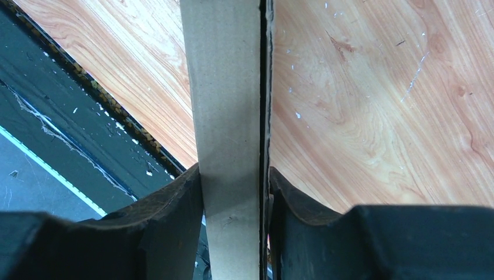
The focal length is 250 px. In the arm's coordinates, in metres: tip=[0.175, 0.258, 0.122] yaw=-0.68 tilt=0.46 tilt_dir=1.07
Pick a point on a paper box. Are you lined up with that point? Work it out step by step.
Paper box: at (224, 81)
Going straight down, the gripper lands at: (234, 168)
Offset right in the picture ≈ 0.002 m
Offset up in the picture ≈ 0.057 m
Picture right, in the arm's axes = (cos(yaw), sin(yaw)) = (cos(-0.68), sin(-0.68)) = (0.778, -0.629)
Picture up, in the arm's axes = (-sin(yaw), cos(yaw)) = (0.629, 0.778)
Move = offset right × picture right + offset up × picture up = 0.002 × (0.778, -0.629) + 0.057 × (0.629, 0.778) = (0.037, 0.043) m
Goal = tip + move = (0.175, 0.258) + (0.037, 0.043) = (0.212, 0.301) m
Length of the move = √(0.037² + 0.043²) = 0.057 m
Lined up (within 0.02 m)? 0.057 ≥ 0.02, so no
